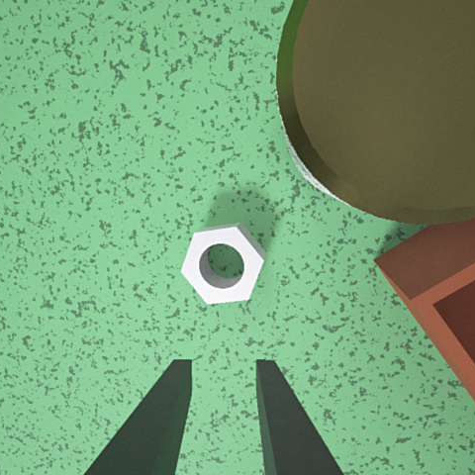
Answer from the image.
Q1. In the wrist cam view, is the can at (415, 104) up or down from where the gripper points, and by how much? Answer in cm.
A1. Up by 8.3 cm

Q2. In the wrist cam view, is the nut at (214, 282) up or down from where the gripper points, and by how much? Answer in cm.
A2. Up by 2.1 cm

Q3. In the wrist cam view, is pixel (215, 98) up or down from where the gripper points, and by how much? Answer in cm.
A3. Up by 12.0 cm

